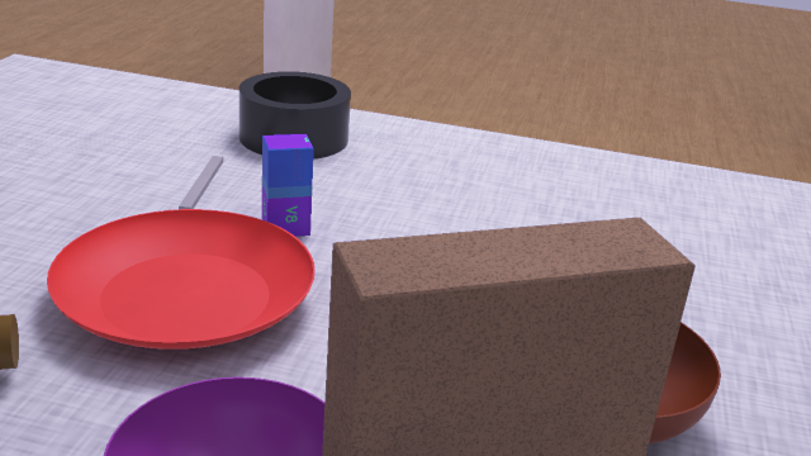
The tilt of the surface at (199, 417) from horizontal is 59 deg.
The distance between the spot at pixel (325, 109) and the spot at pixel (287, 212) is 15.7 cm.
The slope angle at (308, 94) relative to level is 90 deg.
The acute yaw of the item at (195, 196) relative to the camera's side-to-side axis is 86 deg.
